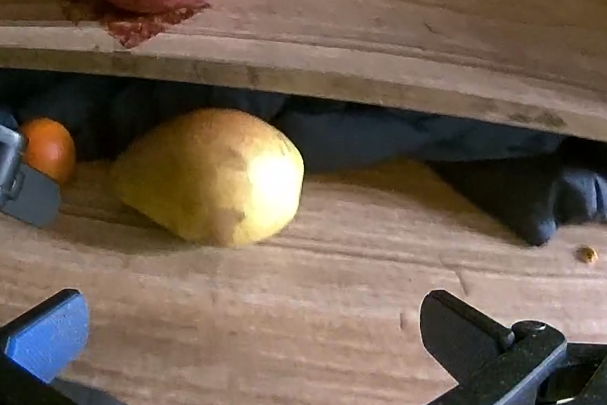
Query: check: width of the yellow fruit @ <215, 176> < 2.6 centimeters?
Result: no
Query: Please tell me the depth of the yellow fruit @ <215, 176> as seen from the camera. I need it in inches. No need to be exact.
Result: 7 inches
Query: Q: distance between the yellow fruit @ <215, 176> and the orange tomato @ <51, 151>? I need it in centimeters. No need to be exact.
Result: 8 centimeters
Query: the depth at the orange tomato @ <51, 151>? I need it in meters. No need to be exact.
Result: 0.21 meters
